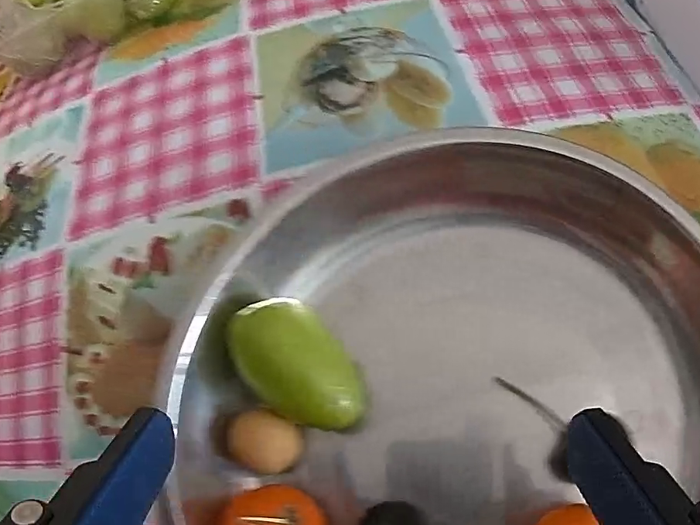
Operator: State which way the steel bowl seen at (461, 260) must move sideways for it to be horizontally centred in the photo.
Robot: left
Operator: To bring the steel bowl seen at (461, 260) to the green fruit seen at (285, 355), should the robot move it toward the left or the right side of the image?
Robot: left
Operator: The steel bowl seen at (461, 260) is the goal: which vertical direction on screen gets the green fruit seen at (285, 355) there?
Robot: up
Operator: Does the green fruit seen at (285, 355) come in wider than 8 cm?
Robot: no
